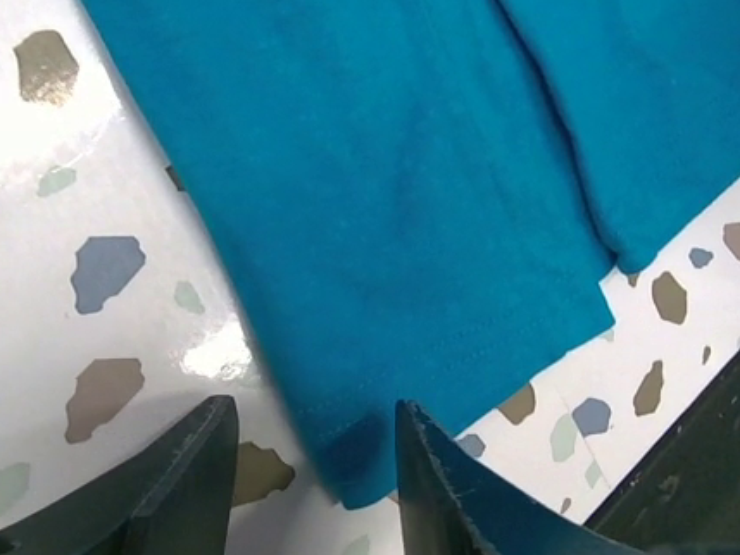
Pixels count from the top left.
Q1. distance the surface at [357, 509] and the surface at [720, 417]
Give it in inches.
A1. 5.4

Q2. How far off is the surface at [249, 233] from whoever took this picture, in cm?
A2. 15.1

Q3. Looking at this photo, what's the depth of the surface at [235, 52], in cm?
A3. 15.1

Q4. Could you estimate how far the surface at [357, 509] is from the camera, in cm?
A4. 16.5

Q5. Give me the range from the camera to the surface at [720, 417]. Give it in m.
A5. 0.227

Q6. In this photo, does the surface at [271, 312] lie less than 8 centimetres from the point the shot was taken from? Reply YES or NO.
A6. NO

